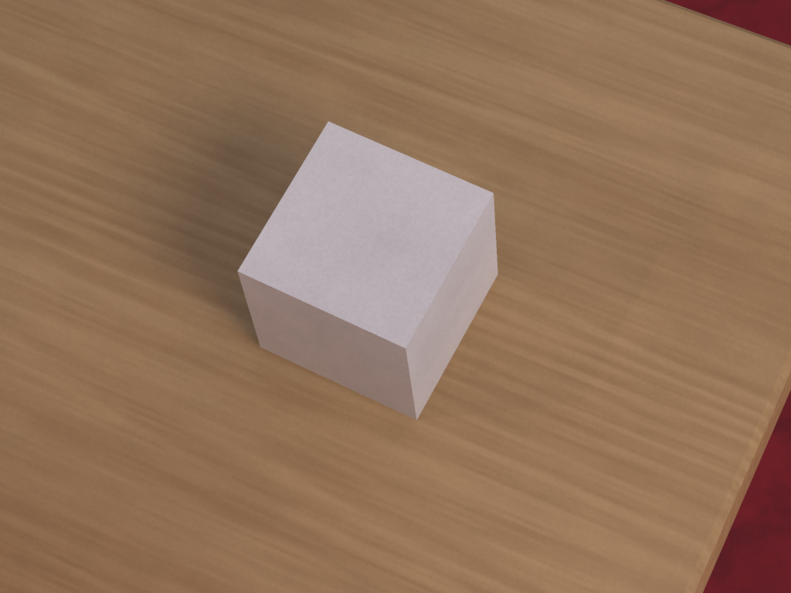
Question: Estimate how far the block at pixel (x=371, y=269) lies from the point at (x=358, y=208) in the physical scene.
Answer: 1.5 centimetres

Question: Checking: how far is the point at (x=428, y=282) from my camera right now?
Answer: 46.4 centimetres

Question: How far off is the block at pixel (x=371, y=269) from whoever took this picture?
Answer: 46.7 centimetres

